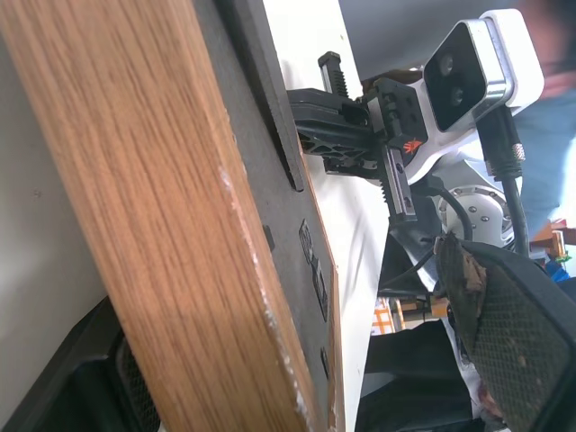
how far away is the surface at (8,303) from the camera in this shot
around 6.5cm
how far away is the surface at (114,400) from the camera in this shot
around 6.1cm
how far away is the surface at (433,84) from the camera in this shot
around 18.4cm
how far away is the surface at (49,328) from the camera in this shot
around 7.1cm
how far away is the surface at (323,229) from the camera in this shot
around 18.4cm
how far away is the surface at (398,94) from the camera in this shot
around 19.0cm
